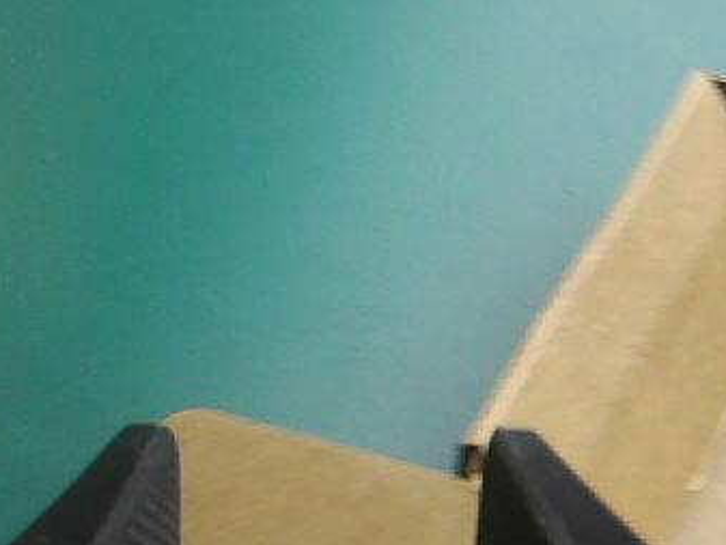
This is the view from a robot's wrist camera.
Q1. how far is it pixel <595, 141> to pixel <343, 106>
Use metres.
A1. Straight line: 0.121 m.

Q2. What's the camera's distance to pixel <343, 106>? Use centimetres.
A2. Estimated at 51.6 cm.

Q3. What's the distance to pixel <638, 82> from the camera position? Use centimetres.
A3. It's about 52.3 cm away.

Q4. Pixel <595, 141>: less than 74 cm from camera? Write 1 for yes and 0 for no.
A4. 1

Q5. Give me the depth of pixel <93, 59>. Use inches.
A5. That's 20.8 in.

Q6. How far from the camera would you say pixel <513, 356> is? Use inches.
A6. Around 17.8 in.

